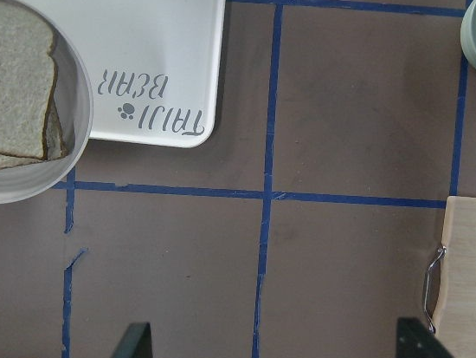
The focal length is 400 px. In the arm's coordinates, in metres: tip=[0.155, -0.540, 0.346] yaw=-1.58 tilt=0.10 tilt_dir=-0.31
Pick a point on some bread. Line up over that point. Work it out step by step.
Bread: pixel (9, 74)
Where the gripper would land: (244, 225)
Offset right in the picture ≈ -0.197 m
Offset up in the picture ≈ 0.150 m
Picture right, in the arm's axes = (cos(yaw), sin(yaw)) = (cos(-1.58), sin(-1.58)) = (-0.009, -1.000)
Picture up, in the arm's axes = (-sin(yaw), cos(yaw)) = (1.000, -0.009)
Move = offset right · picture right + offset up · picture up = -0.197 · (-0.009, -1.000) + 0.150 · (1.000, -0.009) = (0.152, 0.196) m
Target = tip + move = (0.155, -0.540) + (0.152, 0.196) = (0.307, -0.344) m
Distance to move = √(0.152² + 0.196²) = 0.248 m
Lined up to begin with (within 0.02 m)? 0.248 ≥ 0.02, so no
